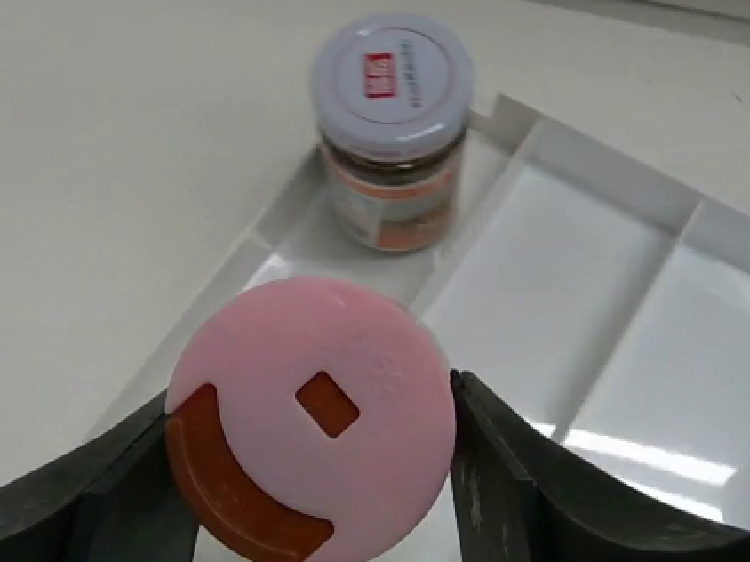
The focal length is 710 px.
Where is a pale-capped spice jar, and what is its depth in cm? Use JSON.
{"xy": [393, 75], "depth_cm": 25.9}
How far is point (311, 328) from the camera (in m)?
0.11
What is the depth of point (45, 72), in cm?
39.4
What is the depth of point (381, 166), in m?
0.26
